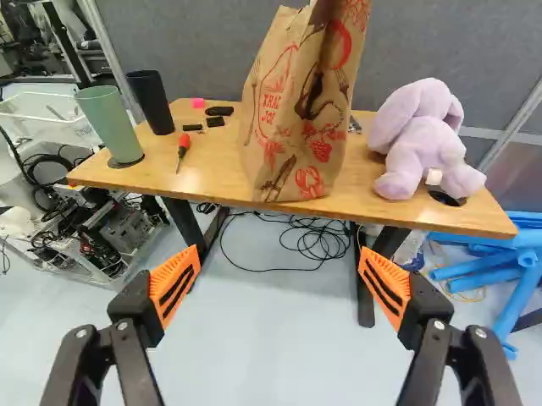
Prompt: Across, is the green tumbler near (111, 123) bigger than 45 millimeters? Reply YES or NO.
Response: YES.

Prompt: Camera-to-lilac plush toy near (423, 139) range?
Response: 427 millimeters.

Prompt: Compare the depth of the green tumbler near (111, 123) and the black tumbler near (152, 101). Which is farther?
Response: The black tumbler.

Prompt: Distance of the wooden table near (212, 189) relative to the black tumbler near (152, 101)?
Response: 367 millimeters.

